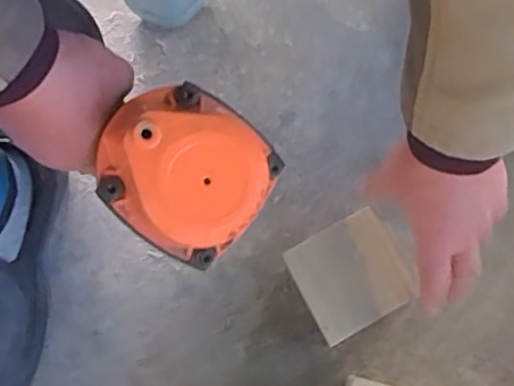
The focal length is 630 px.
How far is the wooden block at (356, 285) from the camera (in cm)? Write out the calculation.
Opposite edges: (304, 302), (400, 249)
Real size ≈ 10.5 cm
Apparent size = √((400 − 304)² + (302 − 249)²) = 110 px
Distance = focal length × real size / apparent size = 630 × 10.5 / 110 = 60.1 cm
